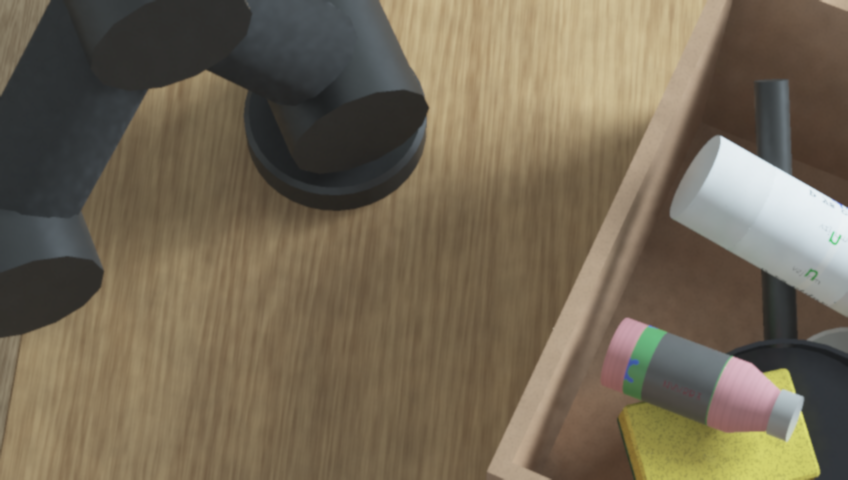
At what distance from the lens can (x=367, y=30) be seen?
1503 mm

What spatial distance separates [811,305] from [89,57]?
0.574 meters

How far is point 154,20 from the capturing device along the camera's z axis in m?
1.284

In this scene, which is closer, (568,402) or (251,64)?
(251,64)

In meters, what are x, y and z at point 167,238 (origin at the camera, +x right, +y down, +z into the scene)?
(-0.189, -0.001, 1.593)

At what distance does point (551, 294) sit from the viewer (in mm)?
1576

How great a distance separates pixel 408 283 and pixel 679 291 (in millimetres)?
197

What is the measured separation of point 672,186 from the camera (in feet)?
5.279

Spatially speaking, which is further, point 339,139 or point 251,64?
point 339,139

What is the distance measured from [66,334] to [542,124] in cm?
38.7

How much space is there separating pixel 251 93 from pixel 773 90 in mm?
418

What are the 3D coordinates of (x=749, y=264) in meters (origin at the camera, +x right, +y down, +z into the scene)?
(0.238, 0.018, 1.583)

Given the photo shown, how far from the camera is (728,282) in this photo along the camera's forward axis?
5.174 feet

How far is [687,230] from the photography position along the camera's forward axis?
5.230ft

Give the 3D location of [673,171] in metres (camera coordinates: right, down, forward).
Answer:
(0.181, -0.050, 1.569)

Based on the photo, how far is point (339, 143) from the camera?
59.87 inches

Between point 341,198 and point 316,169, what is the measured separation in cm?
4.6

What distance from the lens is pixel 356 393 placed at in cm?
154.3

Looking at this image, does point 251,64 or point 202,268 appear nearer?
point 251,64

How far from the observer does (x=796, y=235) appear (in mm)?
1345

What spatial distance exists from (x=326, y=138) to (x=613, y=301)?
0.760ft
